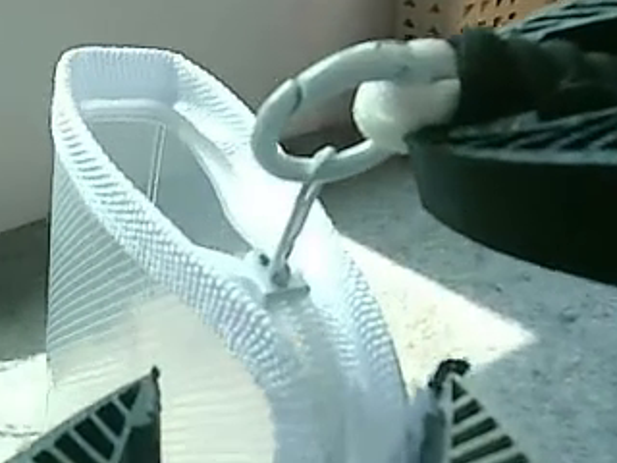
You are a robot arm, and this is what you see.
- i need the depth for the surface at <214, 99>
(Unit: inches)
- Approximately 7.5 in.
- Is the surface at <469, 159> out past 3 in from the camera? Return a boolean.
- true
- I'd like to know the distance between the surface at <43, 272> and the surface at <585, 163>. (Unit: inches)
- roughly 18.0 in
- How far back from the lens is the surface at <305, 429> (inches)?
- It's roughly 5.3 in from the lens.
